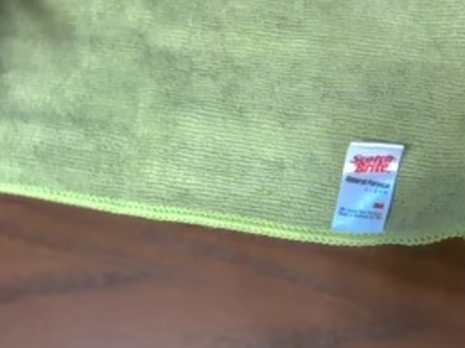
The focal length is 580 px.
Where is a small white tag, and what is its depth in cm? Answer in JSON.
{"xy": [374, 158], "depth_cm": 22.8}
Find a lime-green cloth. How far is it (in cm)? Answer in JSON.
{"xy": [114, 51], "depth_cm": 25.1}
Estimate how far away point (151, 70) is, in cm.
24.7
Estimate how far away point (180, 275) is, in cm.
23.2
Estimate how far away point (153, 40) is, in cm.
25.0
